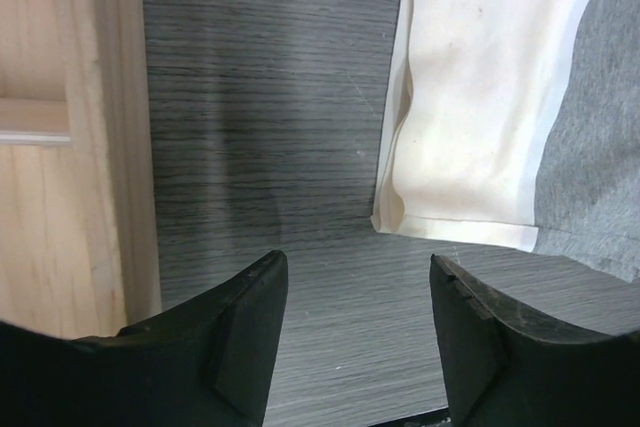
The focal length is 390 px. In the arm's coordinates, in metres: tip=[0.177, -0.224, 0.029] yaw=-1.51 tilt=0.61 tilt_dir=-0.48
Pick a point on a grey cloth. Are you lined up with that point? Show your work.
Grey cloth: pixel (636, 178)
Going straight down, the gripper lands at: (343, 244)
Gap right in the image: about 0.152 m
Gap up in the image: about 0.020 m
Image right, in the arm's axes = (cos(yaw), sin(yaw)) = (cos(-1.51), sin(-1.51)) = (0.061, -0.998)
Image up, in the arm's axes = (-sin(yaw), cos(yaw)) = (0.998, 0.061)
Move = gap right * image right + gap up * image up = 0.152 * (0.061, -0.998) + 0.020 * (0.998, 0.061) = (0.029, -0.150) m
Goal = tip + move = (0.177, -0.224) + (0.029, -0.150) = (0.206, -0.374) m
Distance to move = sqrt(0.029^2 + (-0.150)^2) = 0.153 m
Lined up (within 0.02 m)? 0.153 >= 0.02, so no
